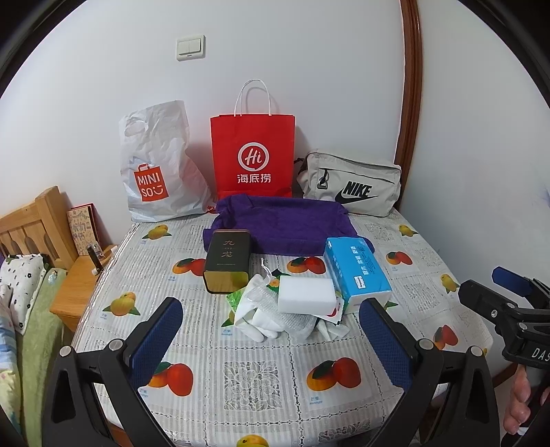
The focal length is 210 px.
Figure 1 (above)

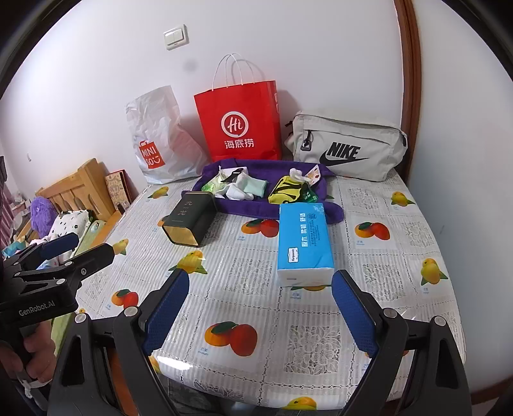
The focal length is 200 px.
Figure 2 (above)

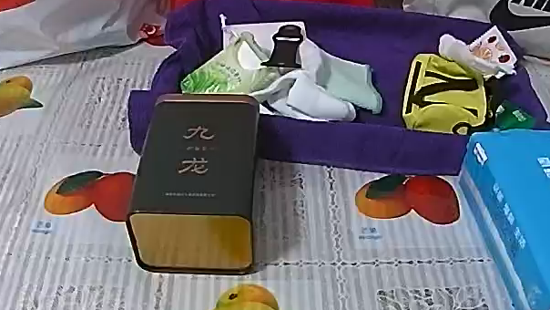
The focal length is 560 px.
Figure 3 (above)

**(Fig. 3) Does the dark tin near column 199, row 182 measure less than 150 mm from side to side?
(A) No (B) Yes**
B

